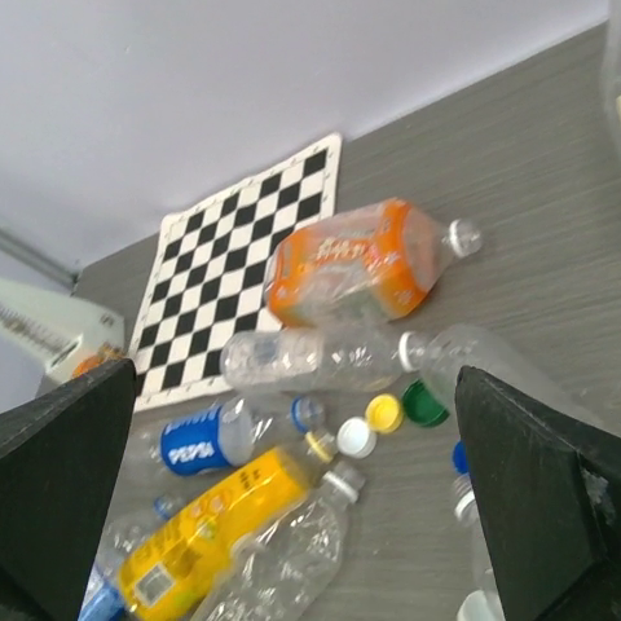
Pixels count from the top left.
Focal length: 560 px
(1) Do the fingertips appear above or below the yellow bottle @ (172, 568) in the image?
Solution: Above
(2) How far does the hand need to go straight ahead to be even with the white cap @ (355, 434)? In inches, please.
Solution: 5.2 in
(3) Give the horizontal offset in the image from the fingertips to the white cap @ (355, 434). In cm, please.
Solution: Right: 4.5 cm
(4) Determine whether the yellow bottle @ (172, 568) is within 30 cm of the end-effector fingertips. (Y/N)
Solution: N
